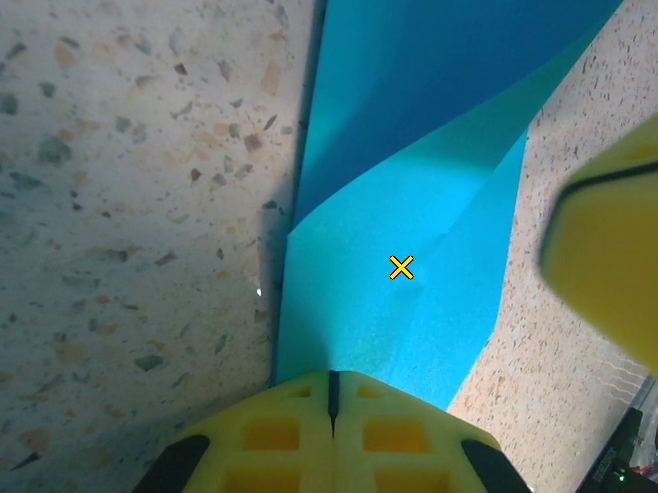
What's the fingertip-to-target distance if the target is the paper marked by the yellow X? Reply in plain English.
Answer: Approximately 3.4 centimetres.
